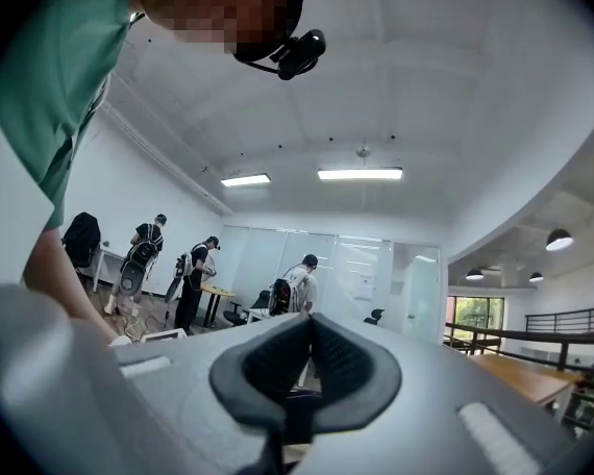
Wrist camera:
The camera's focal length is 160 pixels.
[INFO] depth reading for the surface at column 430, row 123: 5.3 ft
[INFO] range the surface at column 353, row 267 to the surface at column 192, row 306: 9.9 ft
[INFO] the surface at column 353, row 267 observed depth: 9.3 ft
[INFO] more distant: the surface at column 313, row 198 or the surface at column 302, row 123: the surface at column 313, row 198
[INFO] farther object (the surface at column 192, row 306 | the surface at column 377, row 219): the surface at column 377, row 219
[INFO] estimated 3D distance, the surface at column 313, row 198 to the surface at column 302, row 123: 5.9 ft
